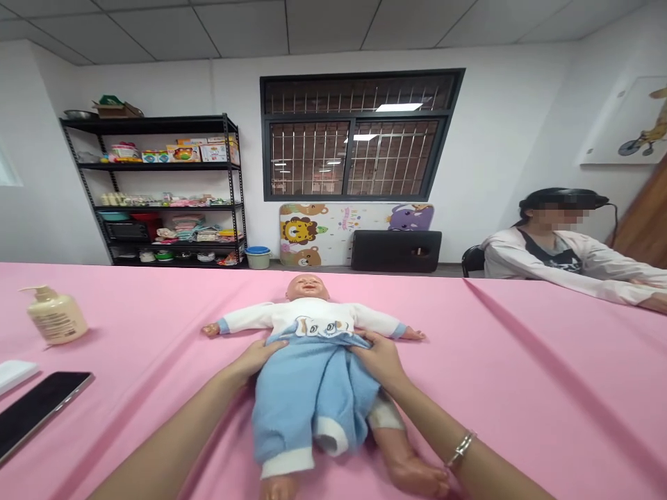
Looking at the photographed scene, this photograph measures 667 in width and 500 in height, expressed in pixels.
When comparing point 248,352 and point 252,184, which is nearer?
point 248,352

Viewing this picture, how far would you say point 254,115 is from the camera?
73.22 inches

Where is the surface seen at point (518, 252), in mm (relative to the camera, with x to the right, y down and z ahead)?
(800, 17, 1233)

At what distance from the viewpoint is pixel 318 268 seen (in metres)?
2.56

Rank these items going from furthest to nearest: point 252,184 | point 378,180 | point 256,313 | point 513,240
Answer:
point 378,180
point 252,184
point 513,240
point 256,313

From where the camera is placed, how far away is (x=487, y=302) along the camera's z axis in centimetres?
78.4

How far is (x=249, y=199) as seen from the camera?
2140 mm

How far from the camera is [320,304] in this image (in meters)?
0.52

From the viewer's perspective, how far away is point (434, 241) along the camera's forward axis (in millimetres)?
2819

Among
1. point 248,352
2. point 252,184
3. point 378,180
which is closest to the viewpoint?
point 248,352

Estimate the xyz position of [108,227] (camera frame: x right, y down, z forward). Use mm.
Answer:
(-2431, -335, 1917)

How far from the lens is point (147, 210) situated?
1914 millimetres

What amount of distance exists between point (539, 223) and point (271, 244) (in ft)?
6.23

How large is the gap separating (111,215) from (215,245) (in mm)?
1211

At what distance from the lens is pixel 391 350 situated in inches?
14.90

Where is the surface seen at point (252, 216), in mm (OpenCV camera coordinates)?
(-854, -472, 2201)

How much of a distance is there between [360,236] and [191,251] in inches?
75.67

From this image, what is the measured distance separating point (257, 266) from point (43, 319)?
1.96 meters

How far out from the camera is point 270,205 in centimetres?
219.6

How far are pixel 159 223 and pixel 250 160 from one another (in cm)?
135.7

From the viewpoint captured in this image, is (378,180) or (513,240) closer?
(513,240)

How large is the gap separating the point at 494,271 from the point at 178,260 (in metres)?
2.65

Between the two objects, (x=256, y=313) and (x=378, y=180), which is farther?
(x=378, y=180)
